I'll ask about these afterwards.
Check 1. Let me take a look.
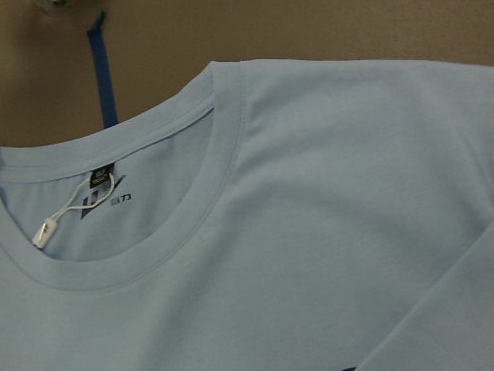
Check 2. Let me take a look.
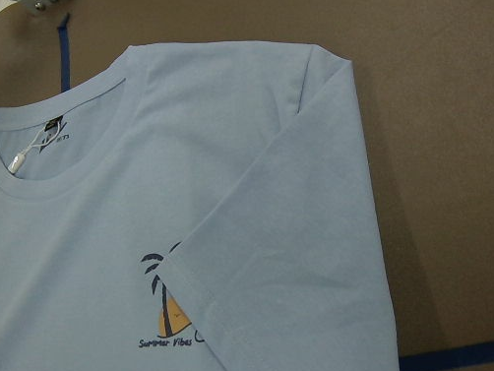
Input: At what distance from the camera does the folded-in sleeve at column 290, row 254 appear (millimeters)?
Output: 284 millimetres
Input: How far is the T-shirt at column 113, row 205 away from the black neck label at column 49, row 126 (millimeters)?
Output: 107 millimetres
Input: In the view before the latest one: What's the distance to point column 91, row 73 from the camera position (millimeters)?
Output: 299 millimetres
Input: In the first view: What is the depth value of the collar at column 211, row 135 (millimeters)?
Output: 262 millimetres
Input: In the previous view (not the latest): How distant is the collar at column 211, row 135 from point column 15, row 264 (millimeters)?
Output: 145 millimetres
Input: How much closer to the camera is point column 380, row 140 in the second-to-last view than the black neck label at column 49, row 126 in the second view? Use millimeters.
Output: 157 millimetres
